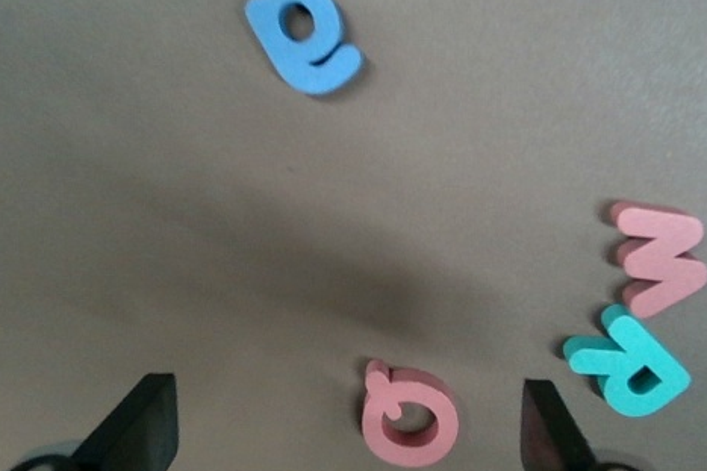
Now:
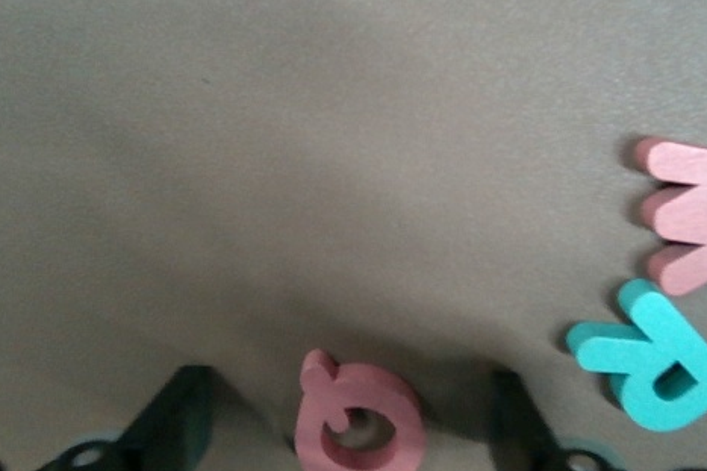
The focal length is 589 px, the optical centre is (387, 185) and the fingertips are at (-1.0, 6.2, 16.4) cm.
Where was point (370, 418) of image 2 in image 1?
[417, 408]
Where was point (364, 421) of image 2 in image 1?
[412, 411]
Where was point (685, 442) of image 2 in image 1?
[653, 425]
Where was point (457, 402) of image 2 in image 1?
[482, 396]
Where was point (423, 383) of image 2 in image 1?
[455, 381]
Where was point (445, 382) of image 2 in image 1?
[472, 379]
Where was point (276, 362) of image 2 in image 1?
[346, 367]
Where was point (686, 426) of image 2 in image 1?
[654, 413]
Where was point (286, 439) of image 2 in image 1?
[355, 423]
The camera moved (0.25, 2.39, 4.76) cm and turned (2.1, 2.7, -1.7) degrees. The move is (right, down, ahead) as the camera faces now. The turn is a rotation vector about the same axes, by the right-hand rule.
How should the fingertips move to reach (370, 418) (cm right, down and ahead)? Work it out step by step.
Match in image 1: (417, 408)
Lens distortion: small
Without the rotation = (417, 408) rotated by (-2.1, -2.7, 1.7) degrees = (382, 433)
Parallax in y = 433 − 418 = 15 px
Pixels from centre = 433 − 185 = 248 px
Depth = (focal length × move down − pixels from centre × move ahead) ÷ parallax = (589 × 2.39 − 248 × 4.76) ÷ 15 = (1407.71 − 1180.48) ÷ 15 = 227.23 ÷ 15 = 15.1 cm
Right of the camera = (x − centre x) × depth ÷ focal length = (370 − 387) × 15.1 ÷ 589 = -0.4 cm
Down from the camera = (y − centre y) × depth ÷ focal length = (418 − 185) × 15.1 ÷ 589 = 6.0 cm
Offset = (right, down, depth) − fingertips = (-0.4, 6.0, 15.1) − (-1.0, 6.2, 16.4) = (0.6, -0.2, -1.3) cm
Is that point where the fingertips would close? yes
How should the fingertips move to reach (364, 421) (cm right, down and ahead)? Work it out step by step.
Match in image 1: (412, 411)
Lens distortion: small
Without the rotation = (412, 411) rotated by (-2.1, -2.7, 1.7) degrees = (377, 436)
Parallax in y = 436 − 421 = 15 px
Pixels from centre = 436 − 185 = 251 px
Depth = (focal length × move down − pixels from centre × move ahead) ÷ parallax = (589 × 2.39 − 251 × 4.76) ÷ 15 = (1407.71 − 1194.76) ÷ 15 = 212.95 ÷ 15 = 14.2 cm
Right of the camera = (x − centre x) × depth ÷ focal length = (364 − 387) × 14.2 ÷ 589 = -0.6 cm
Down from the camera = (y − centre y) × depth ÷ focal length = (421 − 185) × 14.2 ÷ 589 = 5.7 cm
Offset = (right, down, depth) − fingertips = (-0.6, 5.7, 14.2) − (-1.0, 6.2, 16.4) = (0.4, -0.5, -2.2) cm
Is that point where the fingertips would close? yes
